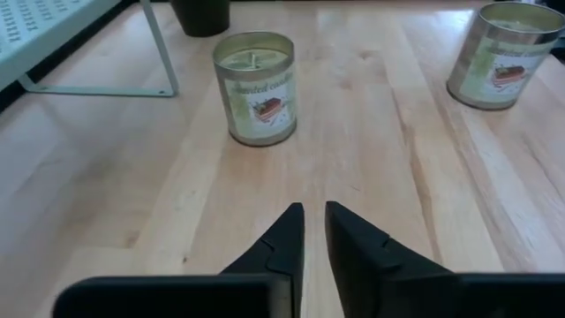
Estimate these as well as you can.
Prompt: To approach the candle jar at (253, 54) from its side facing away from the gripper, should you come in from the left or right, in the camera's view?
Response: left

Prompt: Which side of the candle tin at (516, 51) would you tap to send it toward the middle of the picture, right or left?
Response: right

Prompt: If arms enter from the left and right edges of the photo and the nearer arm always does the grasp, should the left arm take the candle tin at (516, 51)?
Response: no

